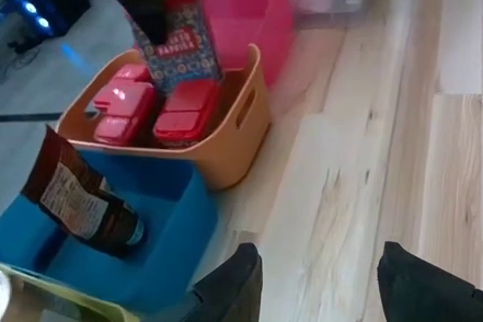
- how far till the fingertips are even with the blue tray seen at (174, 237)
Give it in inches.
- 6.2 in
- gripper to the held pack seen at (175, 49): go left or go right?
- left
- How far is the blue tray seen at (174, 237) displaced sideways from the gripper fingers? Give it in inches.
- 3.9 in to the left
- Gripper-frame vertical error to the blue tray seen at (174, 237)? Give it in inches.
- 2.7 in down
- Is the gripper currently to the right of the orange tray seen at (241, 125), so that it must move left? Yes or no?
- yes
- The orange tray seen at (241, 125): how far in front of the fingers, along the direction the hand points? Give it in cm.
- 24.8 cm
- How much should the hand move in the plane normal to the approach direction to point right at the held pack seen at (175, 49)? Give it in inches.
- 4.4 in to the left; 2.9 in up
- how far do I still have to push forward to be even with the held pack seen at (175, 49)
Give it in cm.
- 25.3 cm
